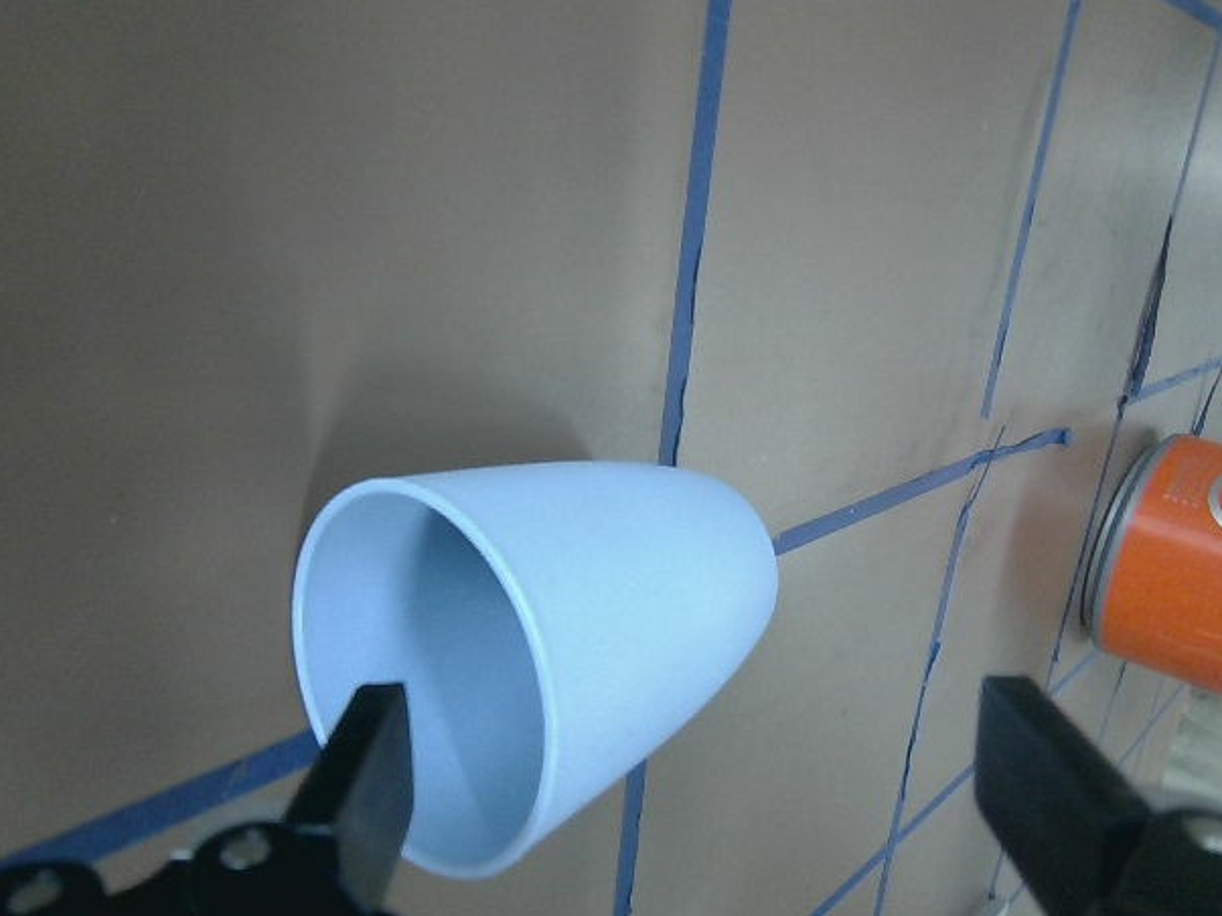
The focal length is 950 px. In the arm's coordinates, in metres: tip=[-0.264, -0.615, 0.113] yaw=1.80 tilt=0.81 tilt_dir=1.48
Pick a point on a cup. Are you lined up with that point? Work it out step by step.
Cup: pixel (560, 611)
Where the gripper would land if lowered straight down: (610, 646)
Offset right in the image ≈ -0.009 m
Offset up in the image ≈ 0.010 m
Image right, in the arm's axes = (cos(yaw), sin(yaw)) = (cos(1.80), sin(1.80)) = (-0.227, 0.974)
Image up, in the arm's axes = (-sin(yaw), cos(yaw)) = (-0.974, -0.227)
Move = offset right × image right + offset up × image up = -0.009 × (-0.227, 0.974) + 0.010 × (-0.974, -0.227) = (-0.008, -0.011) m
Target = tip + move = (-0.264, -0.615) + (-0.008, -0.011) = (-0.272, -0.626) m
Length of the move = √((-0.008)² + (-0.011)²) = 0.014 m
Lined up (within 0.02 m)? 0.014 < 0.02, so yes
